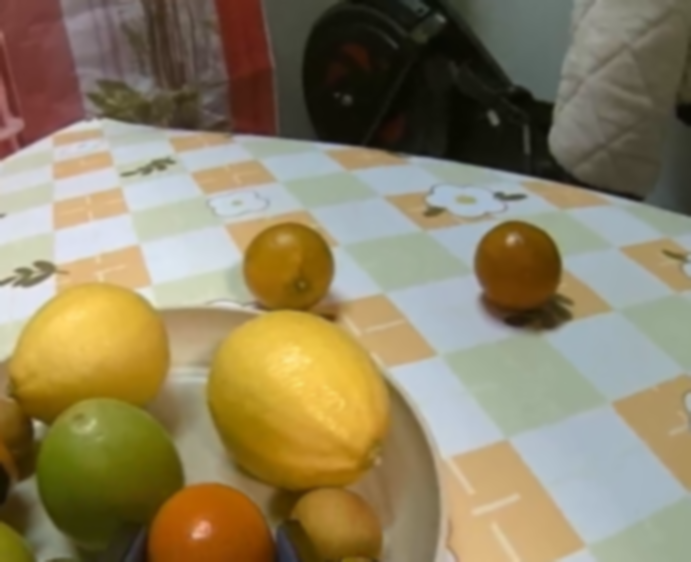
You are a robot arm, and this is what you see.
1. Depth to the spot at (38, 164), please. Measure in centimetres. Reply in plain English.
About 52.4 cm.
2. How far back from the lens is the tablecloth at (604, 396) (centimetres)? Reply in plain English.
Estimated at 24.7 cm.
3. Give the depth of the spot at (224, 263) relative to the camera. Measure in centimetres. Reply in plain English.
About 34.2 cm.
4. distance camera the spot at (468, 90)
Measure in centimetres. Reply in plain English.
It's about 91.6 cm away.
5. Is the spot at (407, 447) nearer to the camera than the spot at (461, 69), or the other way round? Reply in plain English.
Pretty sure it's the spot at (407, 447).
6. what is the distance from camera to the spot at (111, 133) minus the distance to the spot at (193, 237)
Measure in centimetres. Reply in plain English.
It's 21.5 cm deeper.
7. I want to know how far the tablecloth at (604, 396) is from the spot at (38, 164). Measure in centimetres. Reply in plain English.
Close to 51.8 cm.
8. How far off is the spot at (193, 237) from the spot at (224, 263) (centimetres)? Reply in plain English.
Straight line: 4.1 cm.
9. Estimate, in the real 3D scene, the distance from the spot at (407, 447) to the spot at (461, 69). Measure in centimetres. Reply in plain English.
Roughly 84.5 cm in a straight line.
